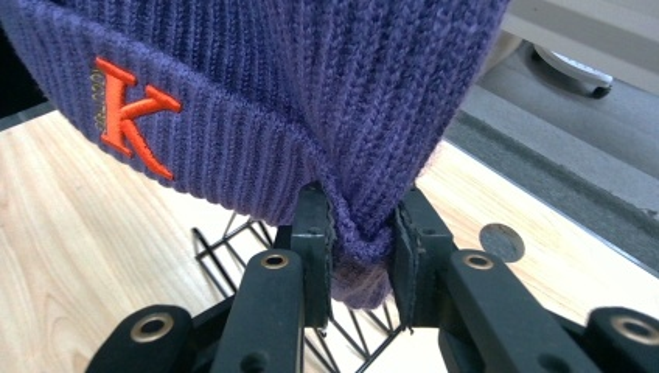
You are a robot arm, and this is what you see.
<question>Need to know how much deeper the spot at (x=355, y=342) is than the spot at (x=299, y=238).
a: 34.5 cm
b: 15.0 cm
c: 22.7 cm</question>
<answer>c: 22.7 cm</answer>
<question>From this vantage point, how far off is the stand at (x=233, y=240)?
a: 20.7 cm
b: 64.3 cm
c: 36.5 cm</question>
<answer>c: 36.5 cm</answer>
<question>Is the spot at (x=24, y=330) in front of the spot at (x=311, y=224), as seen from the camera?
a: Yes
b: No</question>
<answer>b: No</answer>
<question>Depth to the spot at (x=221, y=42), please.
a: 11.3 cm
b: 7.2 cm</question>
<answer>a: 11.3 cm</answer>
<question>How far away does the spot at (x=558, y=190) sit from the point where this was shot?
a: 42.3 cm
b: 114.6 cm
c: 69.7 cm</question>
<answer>b: 114.6 cm</answer>
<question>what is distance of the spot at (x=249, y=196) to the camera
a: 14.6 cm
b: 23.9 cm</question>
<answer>a: 14.6 cm</answer>
